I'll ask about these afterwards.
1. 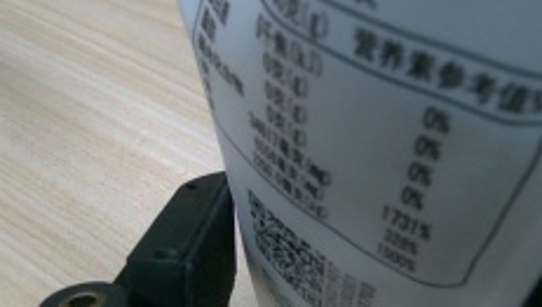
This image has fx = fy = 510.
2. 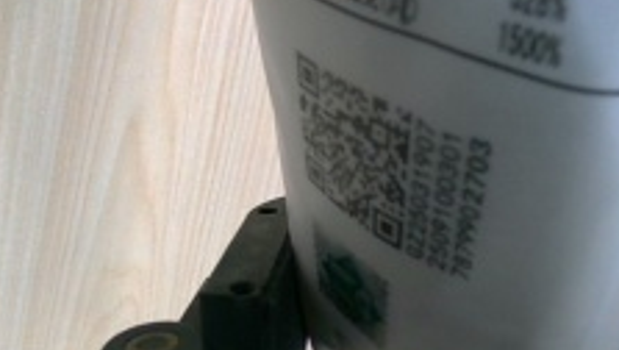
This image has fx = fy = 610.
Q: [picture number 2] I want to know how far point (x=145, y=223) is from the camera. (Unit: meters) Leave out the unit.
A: 0.248
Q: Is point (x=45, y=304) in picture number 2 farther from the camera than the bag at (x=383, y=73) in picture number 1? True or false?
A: True.
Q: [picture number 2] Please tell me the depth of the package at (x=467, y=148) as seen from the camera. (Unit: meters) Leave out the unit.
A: 0.055
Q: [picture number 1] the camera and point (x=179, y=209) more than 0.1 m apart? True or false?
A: False.
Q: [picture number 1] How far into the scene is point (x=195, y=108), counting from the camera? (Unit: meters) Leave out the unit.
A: 0.194
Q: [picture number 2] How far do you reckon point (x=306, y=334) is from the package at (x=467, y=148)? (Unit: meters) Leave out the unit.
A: 0.050
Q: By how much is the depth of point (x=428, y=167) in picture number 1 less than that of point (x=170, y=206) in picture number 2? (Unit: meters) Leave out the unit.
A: 0.216
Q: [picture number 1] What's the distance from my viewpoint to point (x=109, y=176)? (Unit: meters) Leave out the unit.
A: 0.175
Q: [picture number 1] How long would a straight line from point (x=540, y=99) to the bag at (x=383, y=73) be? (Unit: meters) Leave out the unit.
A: 0.015
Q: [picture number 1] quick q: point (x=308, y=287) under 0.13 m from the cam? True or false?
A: True.
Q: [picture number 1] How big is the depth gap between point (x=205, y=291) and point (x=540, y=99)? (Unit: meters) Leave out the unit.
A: 0.032
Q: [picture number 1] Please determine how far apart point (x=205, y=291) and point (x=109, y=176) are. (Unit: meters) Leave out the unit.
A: 0.109
